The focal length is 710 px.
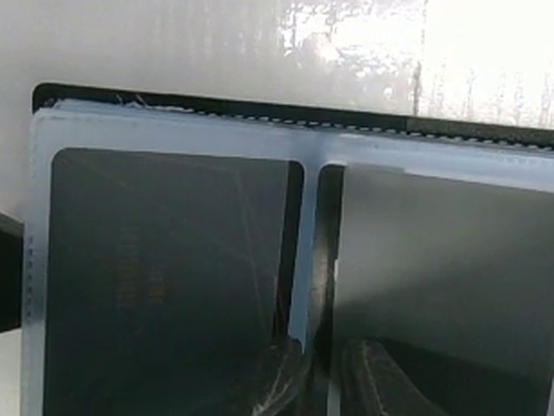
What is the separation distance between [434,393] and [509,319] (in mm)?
22

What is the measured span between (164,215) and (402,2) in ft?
0.22

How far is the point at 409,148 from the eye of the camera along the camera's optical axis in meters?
0.14

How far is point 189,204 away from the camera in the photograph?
15.0 centimetres

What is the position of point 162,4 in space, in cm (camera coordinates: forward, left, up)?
(17.7, 2.7, 4.8)

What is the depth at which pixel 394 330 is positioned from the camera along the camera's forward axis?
5.65 inches

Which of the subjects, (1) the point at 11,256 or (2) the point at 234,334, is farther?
(2) the point at 234,334

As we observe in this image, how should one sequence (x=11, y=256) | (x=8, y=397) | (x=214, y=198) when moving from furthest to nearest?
1. (x=8, y=397)
2. (x=214, y=198)
3. (x=11, y=256)

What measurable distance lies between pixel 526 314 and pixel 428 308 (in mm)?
19

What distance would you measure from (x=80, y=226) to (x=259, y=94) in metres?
0.05

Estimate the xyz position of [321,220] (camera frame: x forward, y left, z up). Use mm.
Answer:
(148, -9, -3)

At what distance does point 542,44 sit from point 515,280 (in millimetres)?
46

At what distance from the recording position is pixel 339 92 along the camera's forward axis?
0.515 feet

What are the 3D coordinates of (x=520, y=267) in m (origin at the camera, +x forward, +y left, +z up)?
(0.131, -0.047, -0.011)

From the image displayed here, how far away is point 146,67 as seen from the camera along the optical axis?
0.18m

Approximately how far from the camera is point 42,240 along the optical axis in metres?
0.17

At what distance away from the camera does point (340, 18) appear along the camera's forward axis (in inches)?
6.14

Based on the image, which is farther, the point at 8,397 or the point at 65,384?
the point at 8,397

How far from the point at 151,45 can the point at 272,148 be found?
5.1cm

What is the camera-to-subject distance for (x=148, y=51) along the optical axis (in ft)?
0.59

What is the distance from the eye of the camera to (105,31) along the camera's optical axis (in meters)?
0.18

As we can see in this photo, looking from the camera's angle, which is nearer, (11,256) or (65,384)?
(11,256)

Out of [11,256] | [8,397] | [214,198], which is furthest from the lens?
[8,397]
